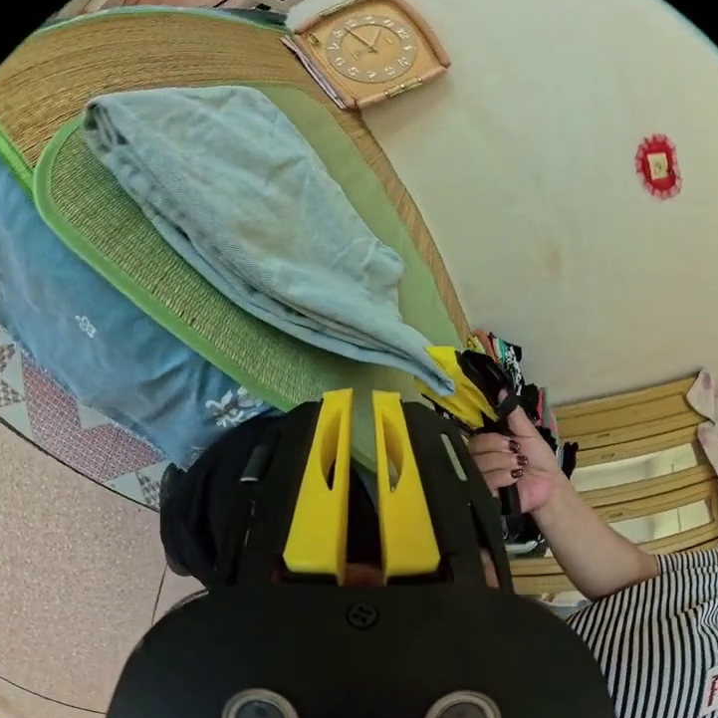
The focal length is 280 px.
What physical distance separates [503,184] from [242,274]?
115.9 centimetres

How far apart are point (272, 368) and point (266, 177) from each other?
226 mm

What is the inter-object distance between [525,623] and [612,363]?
6.545 feet

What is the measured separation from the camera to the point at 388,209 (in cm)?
80.0

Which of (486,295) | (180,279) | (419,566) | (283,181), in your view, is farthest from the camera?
(486,295)

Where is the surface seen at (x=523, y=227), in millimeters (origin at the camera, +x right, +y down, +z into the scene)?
(691, -590, 1021)

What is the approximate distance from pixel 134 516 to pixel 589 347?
219.9 cm

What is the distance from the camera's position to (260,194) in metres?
0.273

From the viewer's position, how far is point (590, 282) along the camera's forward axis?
3.484ft

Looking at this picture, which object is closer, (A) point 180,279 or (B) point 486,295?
(A) point 180,279

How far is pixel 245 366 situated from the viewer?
0.246 meters

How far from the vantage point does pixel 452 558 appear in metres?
0.054

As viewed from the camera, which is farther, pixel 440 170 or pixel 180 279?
pixel 440 170

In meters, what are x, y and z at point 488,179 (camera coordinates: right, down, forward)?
(0.503, -0.738, 0.938)

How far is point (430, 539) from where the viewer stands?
0.060 metres

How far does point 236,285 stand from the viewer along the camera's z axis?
0.781 feet

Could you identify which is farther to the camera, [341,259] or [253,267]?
[341,259]

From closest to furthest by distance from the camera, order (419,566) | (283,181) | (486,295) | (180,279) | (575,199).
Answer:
(419,566)
(180,279)
(283,181)
(575,199)
(486,295)

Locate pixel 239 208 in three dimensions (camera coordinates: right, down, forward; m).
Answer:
(-0.117, -0.152, 0.245)

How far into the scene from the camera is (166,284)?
20.4 centimetres

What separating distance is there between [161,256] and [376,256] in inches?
14.73

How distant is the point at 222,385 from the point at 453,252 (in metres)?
1.199

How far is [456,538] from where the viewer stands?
0.059 metres
